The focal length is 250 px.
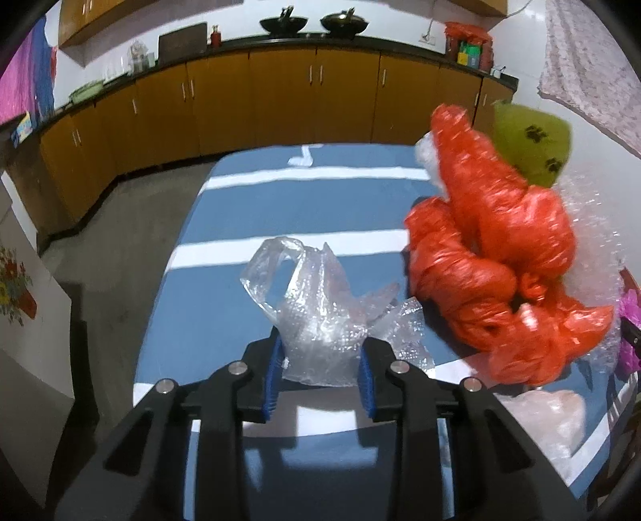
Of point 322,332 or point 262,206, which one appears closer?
point 322,332

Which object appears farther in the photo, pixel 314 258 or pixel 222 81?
pixel 222 81

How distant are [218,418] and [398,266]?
0.176m

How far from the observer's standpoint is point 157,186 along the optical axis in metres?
1.297

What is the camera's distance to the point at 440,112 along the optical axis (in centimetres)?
15.1

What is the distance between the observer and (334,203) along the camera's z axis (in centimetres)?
25.6

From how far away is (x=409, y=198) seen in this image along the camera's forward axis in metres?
0.268

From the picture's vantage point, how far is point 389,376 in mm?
73

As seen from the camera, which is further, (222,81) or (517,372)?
(222,81)

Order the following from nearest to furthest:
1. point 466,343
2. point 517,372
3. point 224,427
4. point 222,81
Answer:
point 224,427 < point 517,372 < point 466,343 < point 222,81

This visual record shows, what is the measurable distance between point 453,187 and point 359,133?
152.8 cm

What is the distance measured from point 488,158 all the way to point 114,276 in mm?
1243

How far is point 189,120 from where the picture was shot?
119.8 centimetres

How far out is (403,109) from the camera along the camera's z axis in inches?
52.25

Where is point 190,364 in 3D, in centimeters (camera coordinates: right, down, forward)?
(-8.4, 6.7, 13.5)

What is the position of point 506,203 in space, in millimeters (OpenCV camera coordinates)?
(121, -38, 123)

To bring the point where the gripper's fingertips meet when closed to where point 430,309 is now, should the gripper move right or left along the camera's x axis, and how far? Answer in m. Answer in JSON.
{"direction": "right", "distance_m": 0.083}

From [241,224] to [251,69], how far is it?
1377mm

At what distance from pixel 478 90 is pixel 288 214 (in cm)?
191.2

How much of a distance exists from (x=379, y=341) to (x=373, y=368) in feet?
0.056

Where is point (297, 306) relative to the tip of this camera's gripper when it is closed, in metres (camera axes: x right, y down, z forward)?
(-0.009, -0.016, -0.025)

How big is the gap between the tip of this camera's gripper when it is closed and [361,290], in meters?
0.060

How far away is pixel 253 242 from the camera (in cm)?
21.4

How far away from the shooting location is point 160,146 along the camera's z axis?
126.8cm

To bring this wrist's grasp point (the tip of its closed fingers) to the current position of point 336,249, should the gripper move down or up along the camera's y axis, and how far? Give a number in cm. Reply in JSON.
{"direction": "up", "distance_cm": 4.6}

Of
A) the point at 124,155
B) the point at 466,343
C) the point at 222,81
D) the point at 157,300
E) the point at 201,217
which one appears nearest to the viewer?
the point at 466,343

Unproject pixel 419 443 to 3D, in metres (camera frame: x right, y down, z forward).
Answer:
(0.024, 0.043, 0.043)
